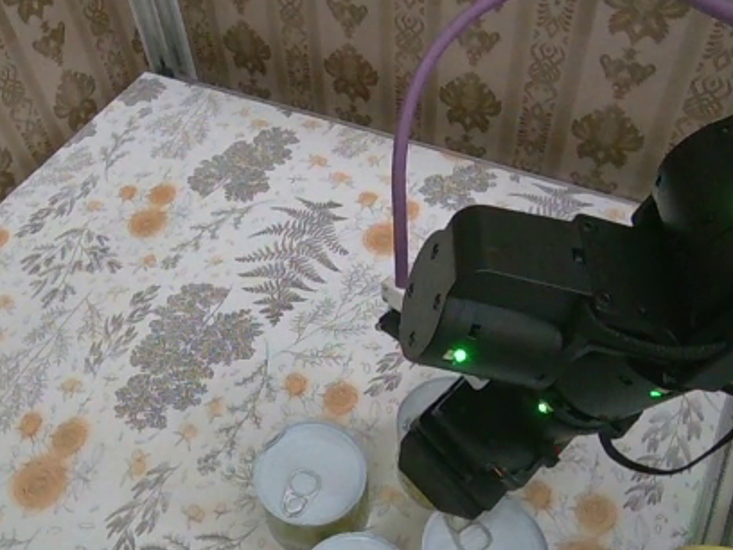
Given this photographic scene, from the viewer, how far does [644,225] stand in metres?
0.306

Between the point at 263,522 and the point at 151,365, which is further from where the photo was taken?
the point at 151,365

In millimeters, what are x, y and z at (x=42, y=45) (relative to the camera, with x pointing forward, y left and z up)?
(736, 347, 245)

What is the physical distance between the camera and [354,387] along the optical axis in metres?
0.560

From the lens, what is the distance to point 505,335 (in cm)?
27.8

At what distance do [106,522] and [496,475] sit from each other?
0.294 meters

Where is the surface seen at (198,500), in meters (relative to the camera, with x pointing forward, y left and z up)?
(0.498, 0.124, -0.167)

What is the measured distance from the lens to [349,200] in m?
0.702

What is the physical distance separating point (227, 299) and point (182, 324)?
4.6 cm

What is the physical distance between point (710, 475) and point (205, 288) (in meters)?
0.430

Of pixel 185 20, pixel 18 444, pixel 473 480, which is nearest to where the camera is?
pixel 473 480

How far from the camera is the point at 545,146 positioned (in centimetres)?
75.3

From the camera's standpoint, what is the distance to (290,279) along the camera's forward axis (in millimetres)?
637

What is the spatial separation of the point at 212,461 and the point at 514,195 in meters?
0.382

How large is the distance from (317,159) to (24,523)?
1.471 ft

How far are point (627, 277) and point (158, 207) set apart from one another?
0.533 metres

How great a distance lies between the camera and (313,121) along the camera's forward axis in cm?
78.6

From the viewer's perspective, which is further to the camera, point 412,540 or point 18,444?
point 18,444

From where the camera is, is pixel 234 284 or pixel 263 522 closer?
pixel 263 522

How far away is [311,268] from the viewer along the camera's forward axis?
0.646m

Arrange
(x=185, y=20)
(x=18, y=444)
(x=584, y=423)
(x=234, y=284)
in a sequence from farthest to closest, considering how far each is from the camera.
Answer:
(x=185, y=20) → (x=234, y=284) → (x=18, y=444) → (x=584, y=423)

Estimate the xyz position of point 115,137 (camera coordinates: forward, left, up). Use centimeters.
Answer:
(78.5, 28.5, 15.6)

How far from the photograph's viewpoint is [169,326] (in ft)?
1.989
